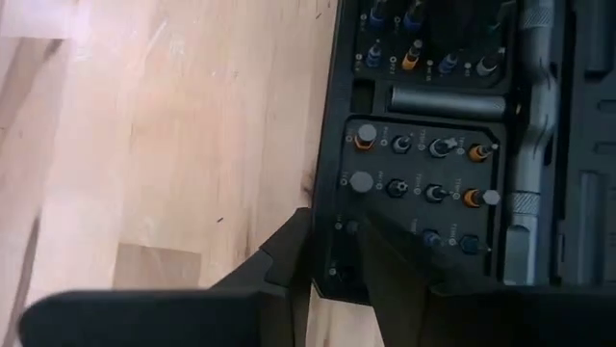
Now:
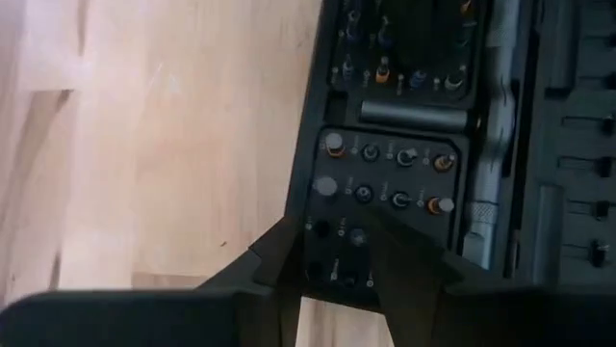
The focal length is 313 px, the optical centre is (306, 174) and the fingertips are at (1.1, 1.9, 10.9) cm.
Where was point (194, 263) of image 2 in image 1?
[188, 239]
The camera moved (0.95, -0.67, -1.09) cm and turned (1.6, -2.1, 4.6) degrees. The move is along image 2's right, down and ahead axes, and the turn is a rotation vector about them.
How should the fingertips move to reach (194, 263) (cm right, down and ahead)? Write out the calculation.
Match in image 1: (188, 239)
Lens distortion: small
Without the rotation = (188, 239) rotated by (-1.6, 2.1, -4.6) degrees = (206, 256)
Shift in x = 206 - 194 = 12 px
Pixels from centre = 206 - 306 = -100 px
Depth = (focal length × move right - pixels from centre × move ahead) / shift = (313 × 0.95 - (-100) × (-1.09)) / 12 = (297.35 - 109) / 12 = 188.35 / 12 = 15.7 cm
Right of the camera = (x - centre x) × depth / focal length = (194 - 306) × 15.7 / 313 = -5.6 cm
Down from the camera = (y - centre y) × depth / focal length = (263 - 174) × 15.7 / 313 = 4.5 cm
Offset = (right, down, depth) - fingertips = (-5.6, 4.5, 15.7) - (1.1, 1.9, 10.9) = (-6.7, 2.6, 4.8) cm
Would the fingertips close on that exact spot? no
